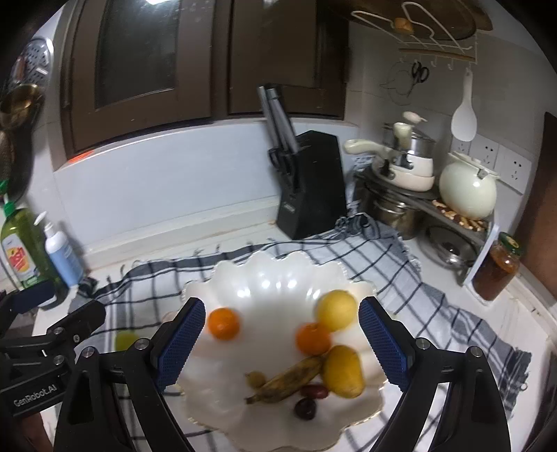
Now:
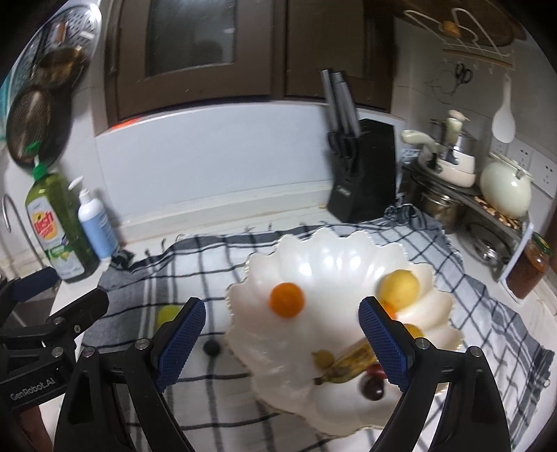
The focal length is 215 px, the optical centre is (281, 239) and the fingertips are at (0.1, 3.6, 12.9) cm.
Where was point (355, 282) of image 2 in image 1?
[296, 303]
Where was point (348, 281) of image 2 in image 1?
[288, 302]
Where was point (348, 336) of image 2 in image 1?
[282, 357]
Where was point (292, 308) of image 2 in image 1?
[228, 331]
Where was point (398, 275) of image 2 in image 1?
[334, 296]
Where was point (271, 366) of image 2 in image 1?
[203, 387]
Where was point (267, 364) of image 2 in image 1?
[199, 384]
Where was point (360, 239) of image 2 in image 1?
[298, 260]
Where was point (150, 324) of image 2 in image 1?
[112, 348]
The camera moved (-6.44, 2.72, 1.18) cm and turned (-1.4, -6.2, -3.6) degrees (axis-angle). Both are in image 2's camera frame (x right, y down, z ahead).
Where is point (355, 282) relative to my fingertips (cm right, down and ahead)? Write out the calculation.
In image 1: (296, 303)
Lens distortion: too large to triangulate
Estimated depth ≈ 31.4 cm
Right of the camera ≈ 11.5 cm
Down from the camera ≈ 6.7 cm
Offset = (right, down, depth) - fingertips = (11.5, 6.7, 31.4) - (0.1, 3.6, 12.9) = (11.4, 3.1, 18.5) cm
Would the fingertips close on that exact spot? no
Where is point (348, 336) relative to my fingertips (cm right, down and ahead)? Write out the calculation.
In image 1: (282, 357)
Lens distortion: too large to triangulate
Estimated depth ≈ 24.8 cm
Right of the camera ≈ 8.6 cm
Down from the camera ≈ 12.5 cm
Offset = (right, down, depth) - fingertips = (8.6, 12.5, 24.8) - (0.1, 3.6, 12.9) = (8.5, 8.9, 11.9) cm
Would the fingertips close on that exact spot? no
